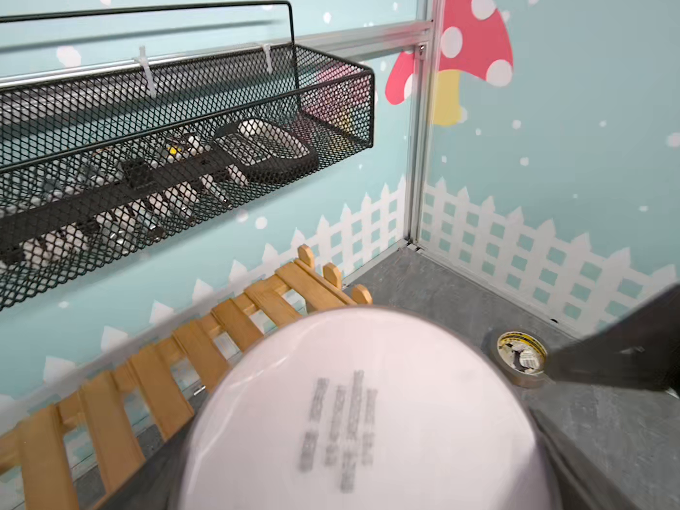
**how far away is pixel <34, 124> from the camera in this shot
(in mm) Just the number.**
307

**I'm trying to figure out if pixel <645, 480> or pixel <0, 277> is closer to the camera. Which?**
pixel <0, 277>

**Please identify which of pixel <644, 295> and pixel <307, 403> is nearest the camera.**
pixel <307, 403>

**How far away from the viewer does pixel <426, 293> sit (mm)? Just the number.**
675

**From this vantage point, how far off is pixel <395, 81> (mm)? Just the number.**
624

